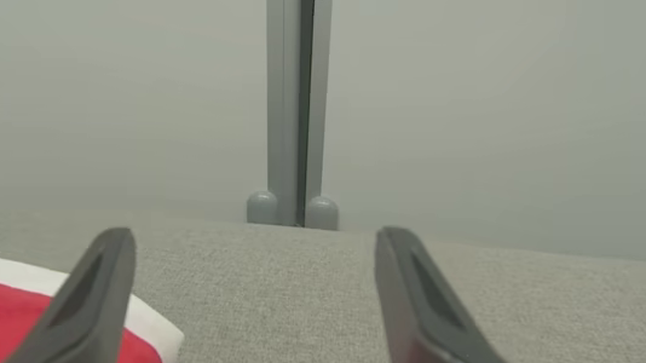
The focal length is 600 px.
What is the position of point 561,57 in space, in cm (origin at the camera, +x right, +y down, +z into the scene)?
(23.6, -12.4, 63.5)

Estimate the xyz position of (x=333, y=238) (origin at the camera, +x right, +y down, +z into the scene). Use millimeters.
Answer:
(6, 38, 401)

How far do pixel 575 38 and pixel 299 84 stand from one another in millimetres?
281

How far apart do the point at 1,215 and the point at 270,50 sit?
35.7 centimetres

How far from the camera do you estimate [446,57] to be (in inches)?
25.45

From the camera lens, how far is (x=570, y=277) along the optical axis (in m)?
0.363

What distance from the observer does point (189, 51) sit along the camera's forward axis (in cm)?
66.7

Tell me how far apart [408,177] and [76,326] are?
64.4 cm

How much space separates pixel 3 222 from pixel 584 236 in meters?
0.609

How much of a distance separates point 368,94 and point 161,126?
0.248 m

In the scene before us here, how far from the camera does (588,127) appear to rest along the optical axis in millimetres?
662

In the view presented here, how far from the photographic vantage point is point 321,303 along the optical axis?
12.27 inches

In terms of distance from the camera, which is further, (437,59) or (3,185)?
(3,185)

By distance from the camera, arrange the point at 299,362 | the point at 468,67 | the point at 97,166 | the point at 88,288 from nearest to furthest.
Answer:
the point at 88,288 < the point at 299,362 < the point at 468,67 < the point at 97,166

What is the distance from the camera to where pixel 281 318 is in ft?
0.960

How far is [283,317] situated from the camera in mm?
295

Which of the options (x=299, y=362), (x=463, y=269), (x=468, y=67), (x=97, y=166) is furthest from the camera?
(x=97, y=166)

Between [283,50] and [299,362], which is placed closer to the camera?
[299,362]

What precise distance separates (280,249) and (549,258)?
0.545 feet

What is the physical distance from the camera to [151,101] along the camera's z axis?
0.695 m

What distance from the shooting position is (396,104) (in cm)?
67.2

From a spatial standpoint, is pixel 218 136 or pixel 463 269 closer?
pixel 463 269

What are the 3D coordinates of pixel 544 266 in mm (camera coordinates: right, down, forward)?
(131, 51, 377)
